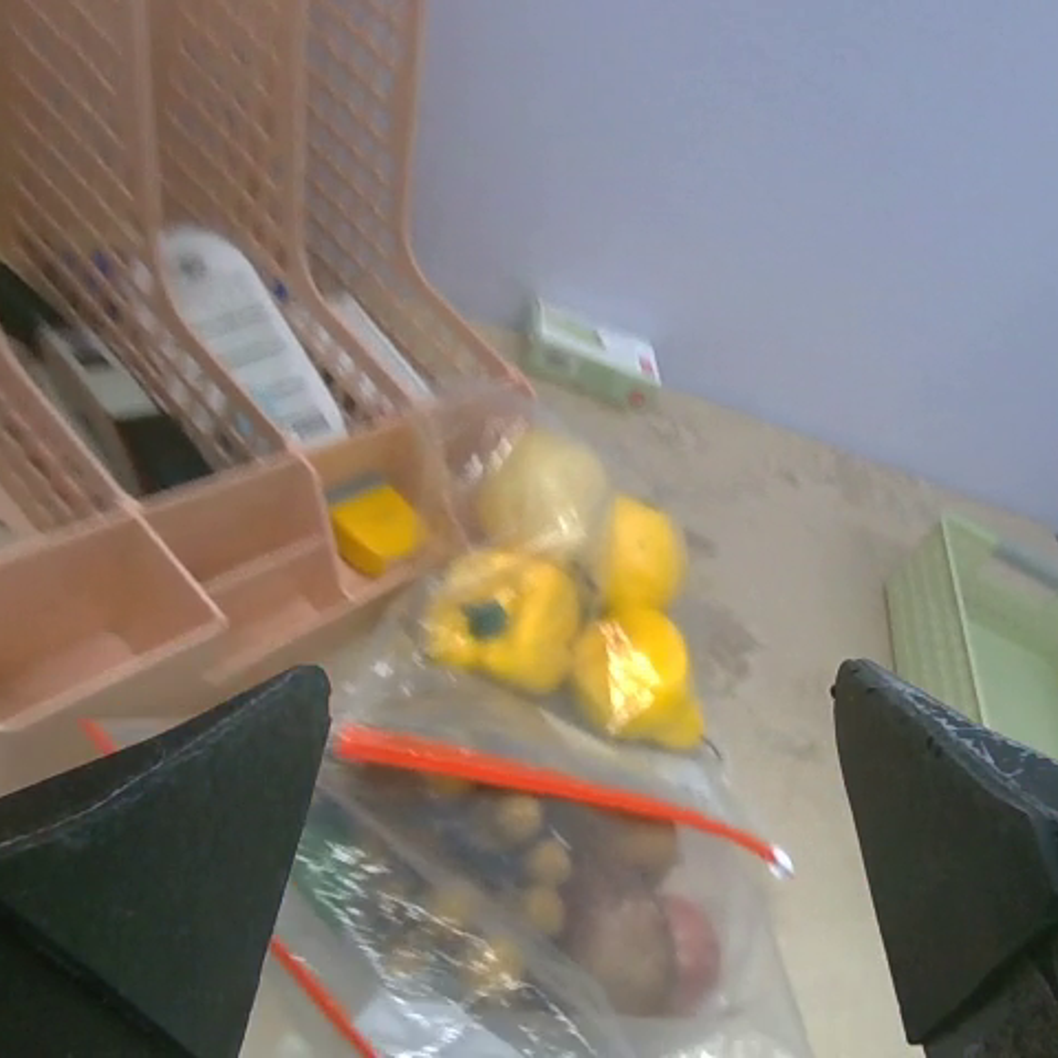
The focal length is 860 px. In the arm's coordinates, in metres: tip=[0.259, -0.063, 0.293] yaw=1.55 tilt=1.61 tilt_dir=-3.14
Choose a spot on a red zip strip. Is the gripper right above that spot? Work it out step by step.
Red zip strip: at (358, 743)
Spot straight below the gripper: (302, 1012)
Gap right in the picture: about -0.007 m, after correcting for the viewing angle (in raw pixels, the point is right of the landing spot)
Gap up in the picture: about 0.083 m
Picture right, in the arm's axes = (cos(yaw), sin(yaw)) = (cos(1.55), sin(1.55)) = (0.021, 1.000)
Picture up, in the arm's axes = (-sin(yaw), cos(yaw)) = (-1.000, 0.021)
Move = gap right * picture right + gap up * picture up = -0.007 * (0.021, 1.000) + 0.083 * (-1.000, 0.021) = (-0.083, -0.005) m
New position = tip + move = (0.259, -0.063) + (-0.083, -0.005) = (0.176, -0.068) m
Length of the move = sqrt((-0.083)^2 + (-0.005)^2) = 0.083 m
Lined up (within 0.02 m)? 0.083 >= 0.02, so no
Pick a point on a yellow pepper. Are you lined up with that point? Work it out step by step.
Yellow pepper: at (505, 607)
Spot straight below the gripper: (302, 1012)
Gap right in the picture: about 0.050 m
Gap up in the picture: about 0.189 m
Picture right, in the arm's axes = (cos(yaw), sin(yaw)) = (cos(1.55), sin(1.55)) = (0.021, 1.000)
Picture up, in the arm's axes = (-sin(yaw), cos(yaw)) = (-1.000, 0.021)
Move = gap right * picture right + gap up * picture up = 0.050 * (0.021, 1.000) + 0.189 * (-1.000, 0.021) = (-0.188, 0.054) m
New position = tip + move = (0.259, -0.063) + (-0.188, 0.054) = (0.071, -0.009) m
Length of the move = sqrt((-0.188)^2 + 0.054^2) = 0.196 m
Lined up (within 0.02 m)? 0.196 >= 0.02, so no
